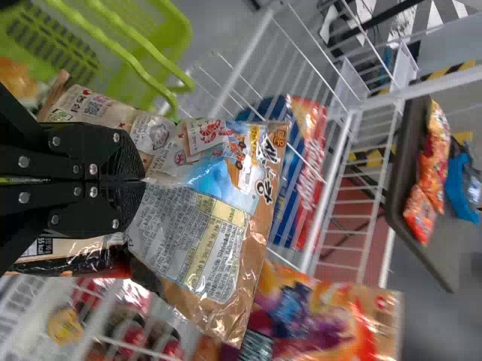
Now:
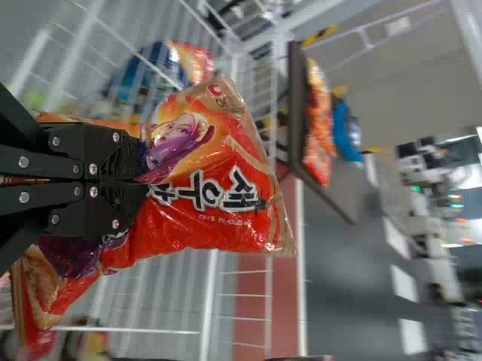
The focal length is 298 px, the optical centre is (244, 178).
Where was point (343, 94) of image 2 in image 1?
[467, 142]
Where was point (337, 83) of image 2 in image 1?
[464, 129]
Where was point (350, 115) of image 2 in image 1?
[473, 167]
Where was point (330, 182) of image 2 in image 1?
[430, 241]
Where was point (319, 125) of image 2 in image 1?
[430, 176]
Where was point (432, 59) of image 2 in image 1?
out of view
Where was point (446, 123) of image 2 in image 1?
out of view
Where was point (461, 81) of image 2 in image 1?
out of view
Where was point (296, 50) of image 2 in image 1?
hidden
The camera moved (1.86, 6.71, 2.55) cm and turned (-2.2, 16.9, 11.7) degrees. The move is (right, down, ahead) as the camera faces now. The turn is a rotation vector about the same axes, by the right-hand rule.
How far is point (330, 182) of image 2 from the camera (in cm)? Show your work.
In image 1: (430, 241)
Lens distortion: small
With the camera's turn undone = (430, 241) rotated by (2.2, -16.9, -11.7) degrees = (330, 196)
Parallax in y = 196 - 182 = 14 px
Pixels from centre = 196 - 178 = 18 px
Depth = (focal length · move down - pixels from centre · move ahead) / parallax = (298 · 6.71 - 18 · 2.55) / 14 = (1999.58 - 45.9) / 14 = 1953.68 / 14 = 139.5 cm
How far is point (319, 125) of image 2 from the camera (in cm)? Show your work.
In image 1: (430, 176)
Lens distortion: small
With the camera's turn undone = (430, 176) rotated by (2.2, -16.9, -11.7) degrees = (320, 141)
Parallax in y = 141 - 125 = 16 px
Pixels from centre = 141 - 178 = -37 px
Depth = (focal length · move down - pixels from centre · move ahead) / parallax = (298 · 6.71 - (-37) · 2.55) / 16 = (1999.58 - (-94.35)) / 16 = 2093.93 / 16 = 130.9 cm
